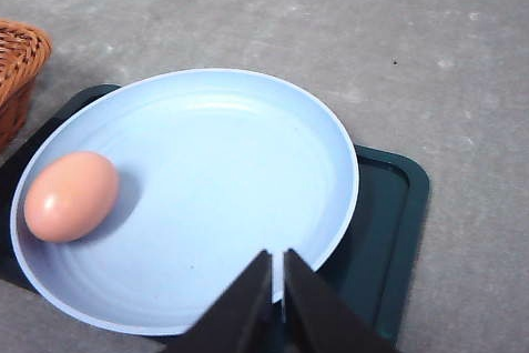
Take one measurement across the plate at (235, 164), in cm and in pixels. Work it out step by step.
True span ≈ 19.3 cm
Edges: (23, 270), (338, 121)
Apparent span = sqrt((338 - 23)^2 + (270 - 121)^2) = 348 px
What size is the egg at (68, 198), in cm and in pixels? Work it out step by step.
True span ≈ 5.5 cm
Edges: (34, 233), (108, 159)
Apparent span = sqrt((108 - 34)^2 + (233 - 159)^2) = 105 px
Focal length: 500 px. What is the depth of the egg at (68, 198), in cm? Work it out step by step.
Depth = focal length * true span / apparent span = 500 * 5.5 / 105 = 26.2 cm
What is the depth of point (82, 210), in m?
0.270
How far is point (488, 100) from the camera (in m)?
0.382
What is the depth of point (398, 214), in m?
0.303
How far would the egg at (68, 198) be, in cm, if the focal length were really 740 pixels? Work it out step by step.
Depth = focal length * true span / apparent span = 740 * 5.5 / 105 = 38.8 cm
